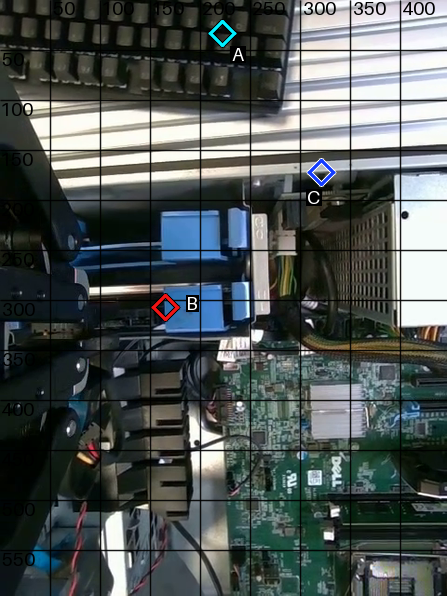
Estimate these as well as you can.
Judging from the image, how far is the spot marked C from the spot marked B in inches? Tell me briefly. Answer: Straight-line distance, the spot marked C to the spot marked B: 3.4 in.
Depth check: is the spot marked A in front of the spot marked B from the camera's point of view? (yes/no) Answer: No
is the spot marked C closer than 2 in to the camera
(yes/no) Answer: No
